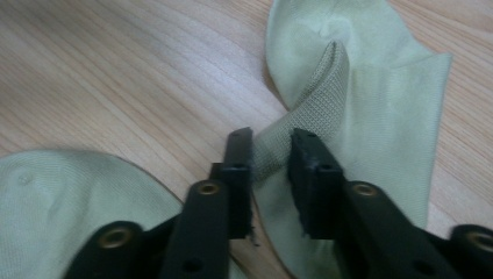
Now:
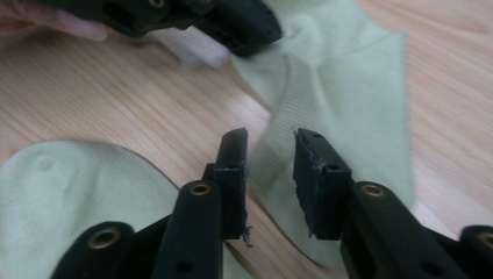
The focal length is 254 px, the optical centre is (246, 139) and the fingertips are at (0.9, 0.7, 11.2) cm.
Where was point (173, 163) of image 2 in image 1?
[178, 175]
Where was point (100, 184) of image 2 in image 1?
[93, 201]
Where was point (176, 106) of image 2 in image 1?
[178, 109]
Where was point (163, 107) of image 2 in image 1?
[163, 110]
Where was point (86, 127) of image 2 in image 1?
[73, 133]
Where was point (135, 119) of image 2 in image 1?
[131, 123]
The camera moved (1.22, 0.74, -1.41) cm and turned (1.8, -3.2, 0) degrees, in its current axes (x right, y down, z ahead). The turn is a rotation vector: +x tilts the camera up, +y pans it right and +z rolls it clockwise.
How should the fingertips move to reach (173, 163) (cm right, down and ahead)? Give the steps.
Match in image 1: (178, 175)
Lens distortion: small
Without the rotation = (178, 175) rotated by (-1.8, 3.2, 0) degrees = (193, 183)
Parallax in x = 193 - 173 = 20 px
Pixels from centre = 193 - 246 = -53 px
Depth = (focal length * move right - pixels from centre * move ahead) / parallax = (254 * 1.22 - (-53) * (-1.41)) / 20 = (309.88 - 74.73) / 20 = 235.15 / 20 = 11.8 cm
Right of the camera = (x - centre x) * depth / focal length = (173 - 246) * 11.8 / 254 = -3.4 cm
Down from the camera = (y - centre y) * depth / focal length = (163 - 139) * 11.8 / 254 = 1.1 cm
Offset = (right, down, depth) - fingertips = (-3.4, 1.1, 11.8) - (0.9, 0.7, 11.2) = (-4.3, 0.4, 0.6) cm
If I closed now, would that point be between the fingertips? maybe
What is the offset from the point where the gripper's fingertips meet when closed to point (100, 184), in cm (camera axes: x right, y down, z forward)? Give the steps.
Match in image 1: (93, 201)
Lens distortion: small
Without the rotation = (93, 201) rotated by (-1.8, 3.2, 0) degrees = (111, 207)
Parallax in y = 207 - 184 = 23 px
Pixels from centre = 207 - 139 = 68 px
Depth = (focal length * move down - pixels from centre * move ahead) / parallax = (254 * 0.74 - 68 * (-1.41)) / 23 = (187.96 - (-95.88)) / 23 = 283.84 / 23 = 12.3 cm
Right of the camera = (x - centre x) * depth / focal length = (100 - 246) * 12.3 / 254 = -7.1 cm
Down from the camera = (y - centre y) * depth / focal length = (184 - 139) * 12.3 / 254 = 2.2 cm
Offset = (right, down, depth) - fingertips = (-7.1, 2.2, 12.3) - (0.9, 0.7, 11.2) = (-8.0, 1.5, 1.1) cm
If I closed now, would that point be between the fingertips? no
